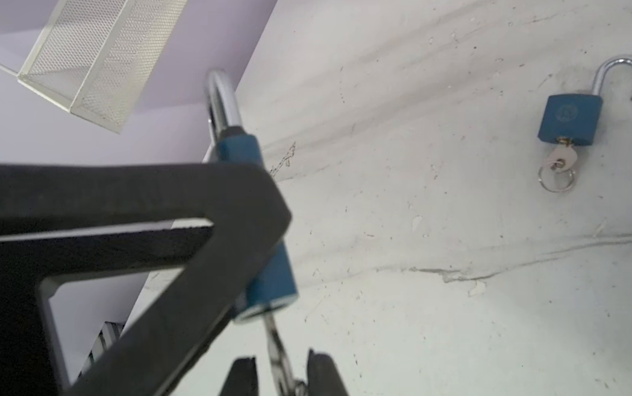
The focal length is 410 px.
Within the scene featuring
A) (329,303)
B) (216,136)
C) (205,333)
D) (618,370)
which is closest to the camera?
(205,333)

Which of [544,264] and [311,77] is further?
[311,77]

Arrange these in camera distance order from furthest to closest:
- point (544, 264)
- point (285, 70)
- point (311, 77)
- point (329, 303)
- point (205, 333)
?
1. point (285, 70)
2. point (311, 77)
3. point (329, 303)
4. point (544, 264)
5. point (205, 333)

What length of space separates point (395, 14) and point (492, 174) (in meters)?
0.18

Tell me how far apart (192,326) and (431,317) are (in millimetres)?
213

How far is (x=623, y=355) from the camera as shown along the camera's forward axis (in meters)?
0.20

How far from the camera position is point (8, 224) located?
0.214 ft

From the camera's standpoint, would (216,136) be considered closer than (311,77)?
Yes

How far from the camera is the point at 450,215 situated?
0.27 m

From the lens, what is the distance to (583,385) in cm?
20.3

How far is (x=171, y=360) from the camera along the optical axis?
67mm

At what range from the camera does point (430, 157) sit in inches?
11.56

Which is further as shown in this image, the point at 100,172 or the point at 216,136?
the point at 216,136

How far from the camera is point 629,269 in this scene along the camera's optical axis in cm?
20.3

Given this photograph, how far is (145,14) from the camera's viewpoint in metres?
0.36

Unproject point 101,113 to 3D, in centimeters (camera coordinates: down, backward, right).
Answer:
(-7.5, -36.5, -20.6)

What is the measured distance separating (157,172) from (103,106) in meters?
0.34

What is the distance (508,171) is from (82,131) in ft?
1.54

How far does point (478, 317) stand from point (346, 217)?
4.69 inches

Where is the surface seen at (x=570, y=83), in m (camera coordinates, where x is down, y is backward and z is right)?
(-0.063, -0.245, 0.146)

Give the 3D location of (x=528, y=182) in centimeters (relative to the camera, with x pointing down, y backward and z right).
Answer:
(-1.0, -24.4, 11.9)

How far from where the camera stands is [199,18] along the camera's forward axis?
0.53 metres
